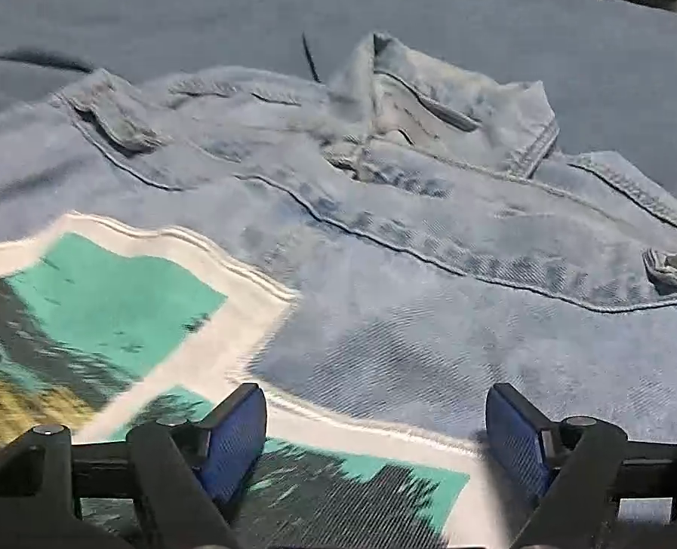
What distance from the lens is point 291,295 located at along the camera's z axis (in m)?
0.22

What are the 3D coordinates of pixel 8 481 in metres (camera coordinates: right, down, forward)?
(-0.053, 0.033, 0.074)

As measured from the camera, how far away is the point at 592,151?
1.087 feet

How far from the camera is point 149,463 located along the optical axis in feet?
0.27

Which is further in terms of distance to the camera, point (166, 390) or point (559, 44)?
point (559, 44)

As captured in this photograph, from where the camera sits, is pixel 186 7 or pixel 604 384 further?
pixel 186 7

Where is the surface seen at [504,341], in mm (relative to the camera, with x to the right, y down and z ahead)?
(61, 25, 199)

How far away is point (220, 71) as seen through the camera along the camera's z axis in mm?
412

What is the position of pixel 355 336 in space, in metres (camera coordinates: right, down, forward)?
(0.006, 0.023, 0.202)

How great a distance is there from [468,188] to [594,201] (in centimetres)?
7.0

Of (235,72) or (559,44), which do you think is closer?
(235,72)

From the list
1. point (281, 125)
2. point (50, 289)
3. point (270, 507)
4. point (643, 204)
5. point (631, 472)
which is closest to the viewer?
point (631, 472)

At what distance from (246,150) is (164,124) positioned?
0.237 feet

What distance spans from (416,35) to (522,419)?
1.716 feet

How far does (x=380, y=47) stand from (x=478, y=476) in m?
0.34

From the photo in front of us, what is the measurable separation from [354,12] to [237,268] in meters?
0.49

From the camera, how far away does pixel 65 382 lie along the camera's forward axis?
178 mm

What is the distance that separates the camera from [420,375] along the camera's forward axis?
18.7cm

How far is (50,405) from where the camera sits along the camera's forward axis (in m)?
0.17

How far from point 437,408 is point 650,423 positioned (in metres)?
0.07

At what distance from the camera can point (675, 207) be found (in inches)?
10.43

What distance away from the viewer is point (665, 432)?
0.16 meters

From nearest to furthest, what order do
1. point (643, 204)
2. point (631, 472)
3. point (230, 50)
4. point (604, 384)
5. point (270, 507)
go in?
point (631, 472), point (270, 507), point (604, 384), point (643, 204), point (230, 50)
